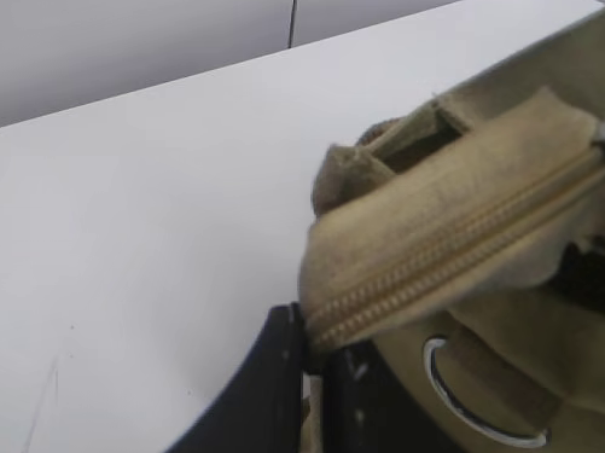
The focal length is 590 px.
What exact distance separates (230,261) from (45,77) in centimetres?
22.5

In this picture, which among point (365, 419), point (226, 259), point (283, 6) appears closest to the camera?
point (365, 419)

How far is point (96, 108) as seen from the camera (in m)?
0.439

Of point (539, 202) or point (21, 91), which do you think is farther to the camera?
point (21, 91)

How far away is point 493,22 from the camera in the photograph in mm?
631

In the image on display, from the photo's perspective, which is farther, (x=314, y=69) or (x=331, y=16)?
(x=331, y=16)

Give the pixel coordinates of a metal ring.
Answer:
(470, 401)

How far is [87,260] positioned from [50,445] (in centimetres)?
10.6

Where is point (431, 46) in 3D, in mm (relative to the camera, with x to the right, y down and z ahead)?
(126, -176, 573)

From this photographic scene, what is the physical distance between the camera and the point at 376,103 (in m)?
0.489

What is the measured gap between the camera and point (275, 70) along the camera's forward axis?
0.506 metres

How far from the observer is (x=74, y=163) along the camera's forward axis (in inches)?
15.53

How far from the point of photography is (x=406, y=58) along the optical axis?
55.1 cm

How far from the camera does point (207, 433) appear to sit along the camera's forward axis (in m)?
0.077

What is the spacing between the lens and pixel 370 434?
77 mm

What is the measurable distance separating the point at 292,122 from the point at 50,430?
0.894 feet

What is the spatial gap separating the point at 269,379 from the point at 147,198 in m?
0.307

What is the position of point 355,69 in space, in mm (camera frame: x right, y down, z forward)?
(48, -140, 525)
